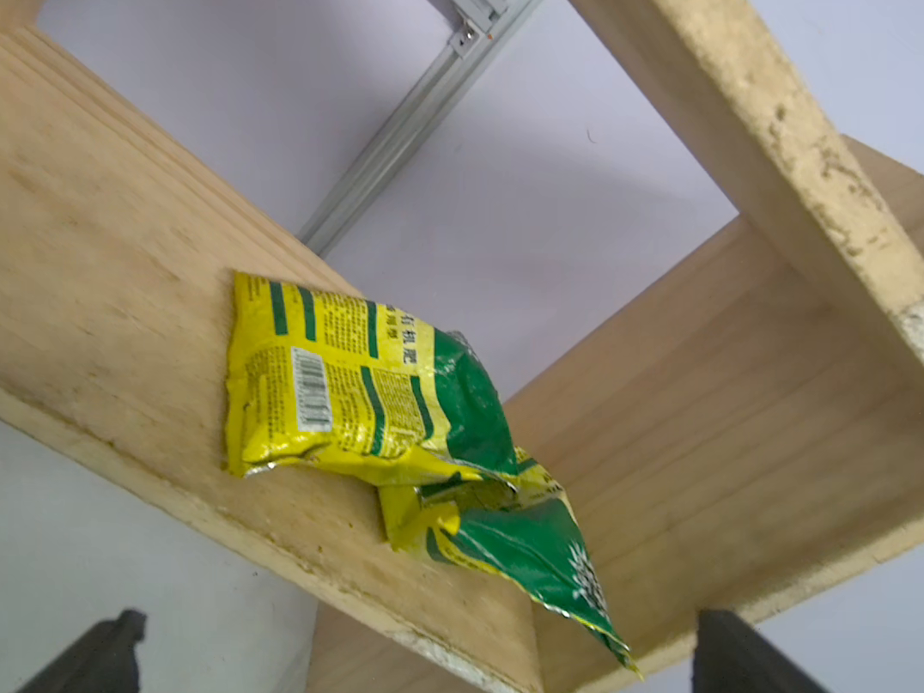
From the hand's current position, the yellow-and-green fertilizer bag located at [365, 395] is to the left.
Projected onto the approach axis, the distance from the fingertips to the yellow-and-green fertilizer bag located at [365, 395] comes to 0.155 metres.
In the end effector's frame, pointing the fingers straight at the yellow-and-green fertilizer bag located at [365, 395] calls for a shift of 0.022 metres left and 0.057 metres down.
